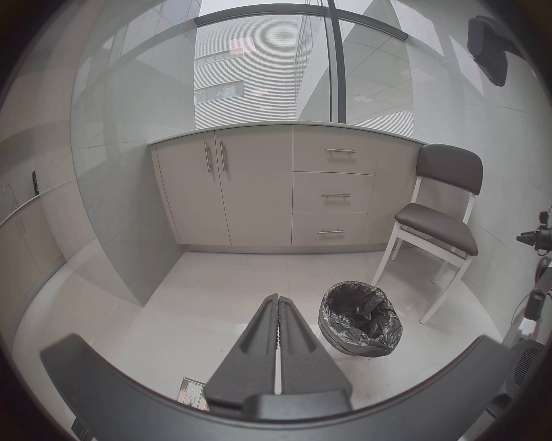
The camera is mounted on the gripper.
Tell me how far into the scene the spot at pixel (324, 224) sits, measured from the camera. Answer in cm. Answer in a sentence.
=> From the viewpoint of this photo, the spot at pixel (324, 224) is 83.2 cm away.
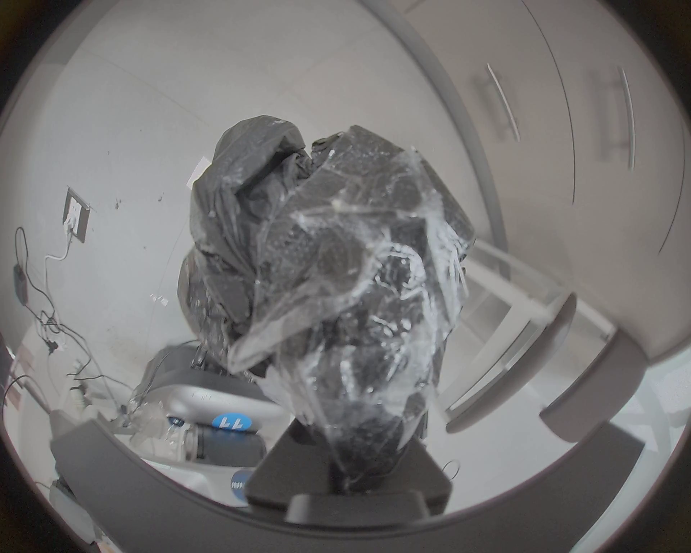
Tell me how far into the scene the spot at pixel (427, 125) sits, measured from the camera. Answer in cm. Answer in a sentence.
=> From the viewpoint of this photo, the spot at pixel (427, 125) is 36.3 cm away.
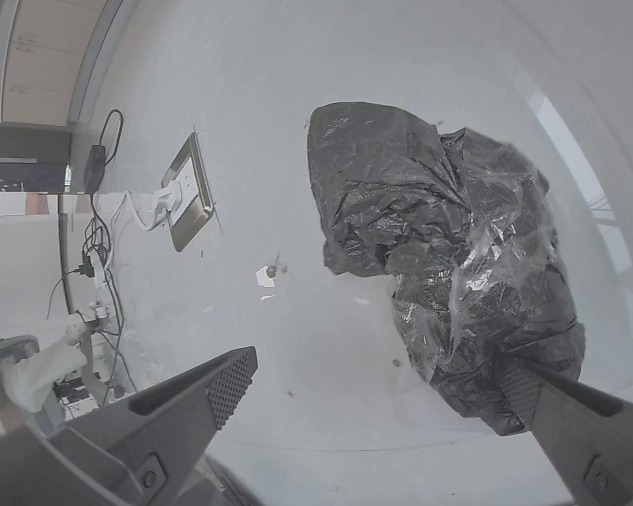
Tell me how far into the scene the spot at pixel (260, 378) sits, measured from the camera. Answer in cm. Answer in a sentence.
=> From the viewpoint of this photo, the spot at pixel (260, 378) is 26.0 cm away.
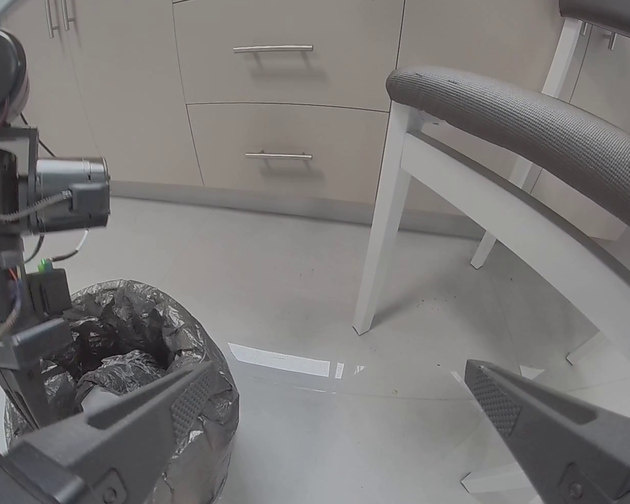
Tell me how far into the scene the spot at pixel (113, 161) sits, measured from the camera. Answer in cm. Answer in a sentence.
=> From the viewpoint of this photo, the spot at pixel (113, 161) is 66.6 cm away.
